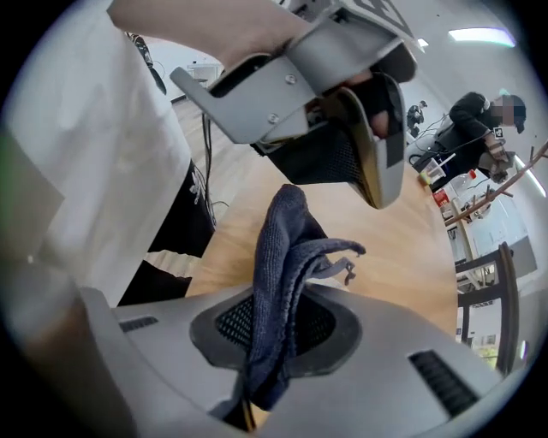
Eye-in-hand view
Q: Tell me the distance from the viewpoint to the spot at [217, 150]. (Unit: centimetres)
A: 117 cm from the camera.
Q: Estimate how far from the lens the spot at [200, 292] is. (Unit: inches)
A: About 4 in.
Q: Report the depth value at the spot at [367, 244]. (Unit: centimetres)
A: Around 17 cm.
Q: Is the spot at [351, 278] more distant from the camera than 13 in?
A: No
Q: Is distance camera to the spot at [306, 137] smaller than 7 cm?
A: No
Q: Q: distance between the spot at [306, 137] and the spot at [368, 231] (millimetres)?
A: About 177 mm.
